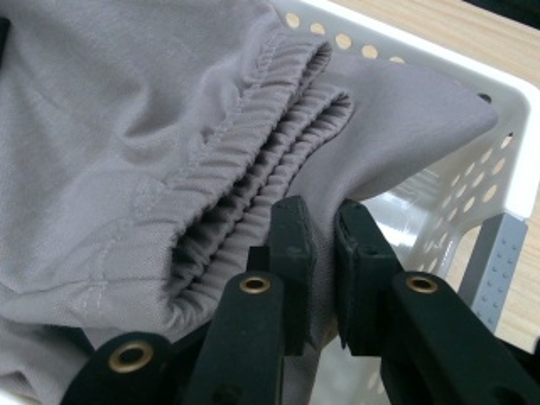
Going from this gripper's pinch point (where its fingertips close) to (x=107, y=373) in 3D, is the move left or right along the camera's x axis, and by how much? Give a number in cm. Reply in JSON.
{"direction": "left", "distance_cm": 3.7}

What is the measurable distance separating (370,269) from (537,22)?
142.9 centimetres

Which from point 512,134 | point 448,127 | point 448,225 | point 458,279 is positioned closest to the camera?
point 448,127

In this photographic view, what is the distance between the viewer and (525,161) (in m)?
0.147

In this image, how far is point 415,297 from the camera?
0.064m

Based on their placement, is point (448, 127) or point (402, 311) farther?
point (448, 127)

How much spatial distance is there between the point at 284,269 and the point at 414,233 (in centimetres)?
16.8

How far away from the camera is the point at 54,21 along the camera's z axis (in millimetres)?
157

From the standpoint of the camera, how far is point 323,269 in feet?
0.290

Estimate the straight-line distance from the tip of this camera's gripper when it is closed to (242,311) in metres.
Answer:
0.054

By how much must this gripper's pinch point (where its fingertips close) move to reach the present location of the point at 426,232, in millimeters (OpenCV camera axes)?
(80, 11, 104)

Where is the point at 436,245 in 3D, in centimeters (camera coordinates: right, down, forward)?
(8.7, 2.3, 18.9)

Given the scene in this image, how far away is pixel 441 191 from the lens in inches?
8.79

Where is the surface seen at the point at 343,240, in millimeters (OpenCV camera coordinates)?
(17, 9, 82)

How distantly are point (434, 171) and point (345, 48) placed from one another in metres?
0.096

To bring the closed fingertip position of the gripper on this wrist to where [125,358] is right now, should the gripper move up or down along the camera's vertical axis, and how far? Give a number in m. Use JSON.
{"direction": "down", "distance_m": 0.018}

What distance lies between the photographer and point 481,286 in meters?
0.128

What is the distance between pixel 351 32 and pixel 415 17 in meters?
0.140

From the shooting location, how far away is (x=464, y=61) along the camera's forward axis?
0.169 m

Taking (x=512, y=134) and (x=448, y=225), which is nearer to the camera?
(x=512, y=134)

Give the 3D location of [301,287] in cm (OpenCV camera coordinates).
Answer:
(0.6, 1.8, 7.6)

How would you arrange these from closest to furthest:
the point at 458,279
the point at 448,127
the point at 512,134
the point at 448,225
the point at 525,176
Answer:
the point at 448,127 < the point at 525,176 < the point at 512,134 < the point at 448,225 < the point at 458,279

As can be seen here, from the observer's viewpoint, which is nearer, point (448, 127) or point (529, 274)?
point (448, 127)

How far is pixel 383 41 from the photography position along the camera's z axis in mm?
181

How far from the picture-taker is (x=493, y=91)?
0.170m

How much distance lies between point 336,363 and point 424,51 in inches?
6.48
